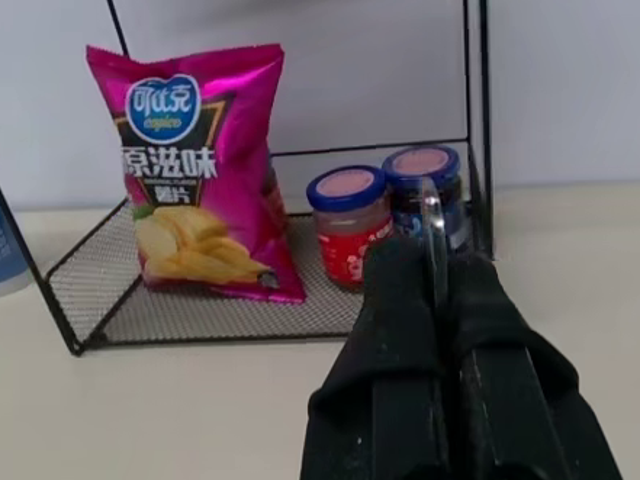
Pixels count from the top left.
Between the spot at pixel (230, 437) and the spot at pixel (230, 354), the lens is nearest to the spot at pixel (230, 437).
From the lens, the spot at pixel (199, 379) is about 15 in away.
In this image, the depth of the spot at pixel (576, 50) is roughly 18 in.
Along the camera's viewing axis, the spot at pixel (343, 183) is 16 in out.
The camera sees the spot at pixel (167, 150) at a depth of 15 in.
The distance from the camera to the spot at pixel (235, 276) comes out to 17 in.
